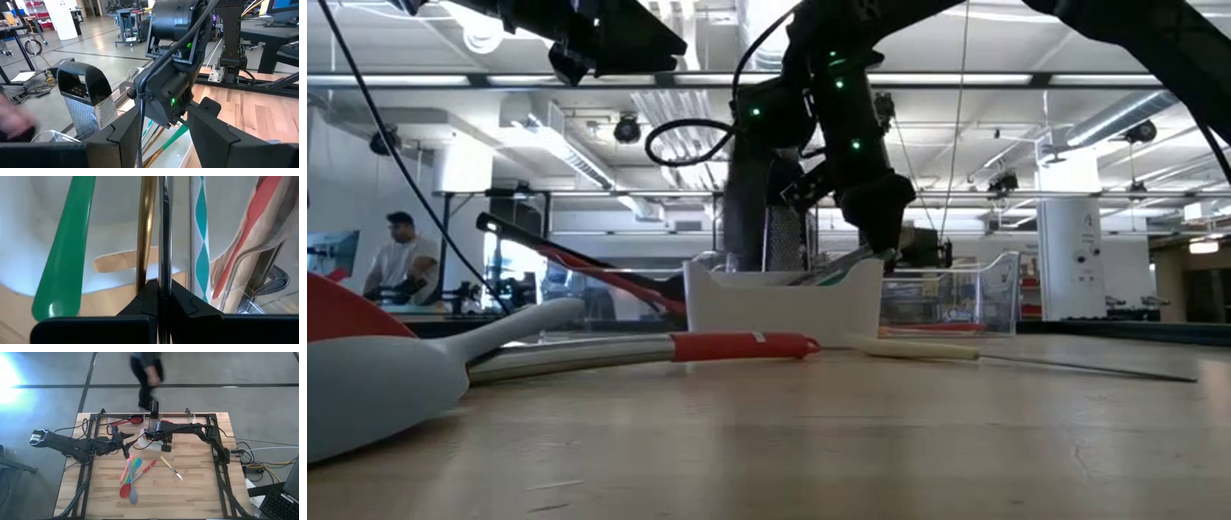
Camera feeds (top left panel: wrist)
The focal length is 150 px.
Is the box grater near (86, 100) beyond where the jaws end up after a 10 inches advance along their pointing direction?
no
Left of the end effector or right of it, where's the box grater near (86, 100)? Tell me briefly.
Left.
